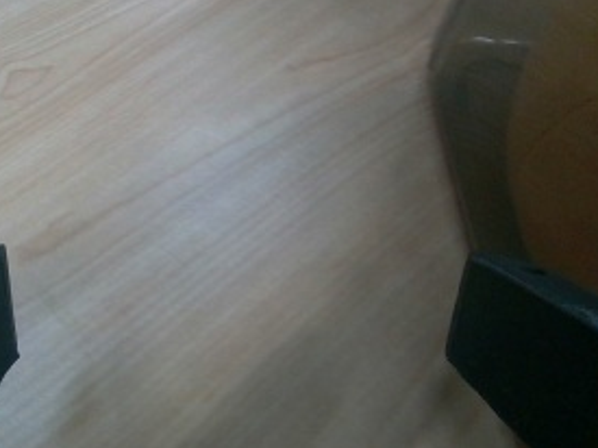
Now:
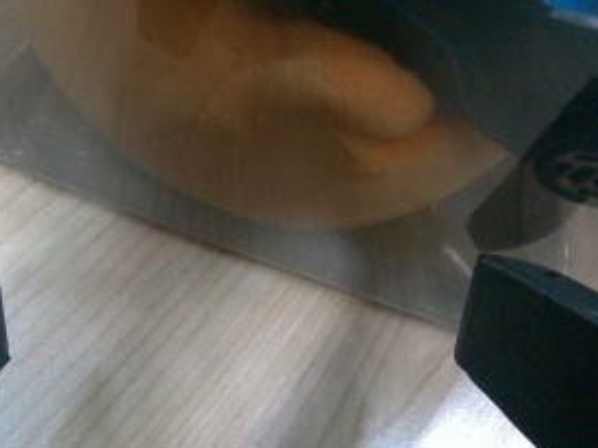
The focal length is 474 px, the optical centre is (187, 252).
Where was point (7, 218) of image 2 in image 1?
hidden
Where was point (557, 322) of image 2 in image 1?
on the gripper
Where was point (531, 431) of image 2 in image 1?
on the gripper
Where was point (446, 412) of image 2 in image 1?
out of view
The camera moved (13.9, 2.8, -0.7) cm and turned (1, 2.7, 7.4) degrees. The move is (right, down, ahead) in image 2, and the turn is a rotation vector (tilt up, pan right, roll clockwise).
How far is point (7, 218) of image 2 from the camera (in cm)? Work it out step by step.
Match in image 1: hidden, so can't triangulate
Depth by eye ≈ 14.3 cm
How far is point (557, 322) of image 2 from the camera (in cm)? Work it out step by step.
Match in image 1: it moves with the camera, so can't triangulate
Depth by eye ≈ 6.8 cm
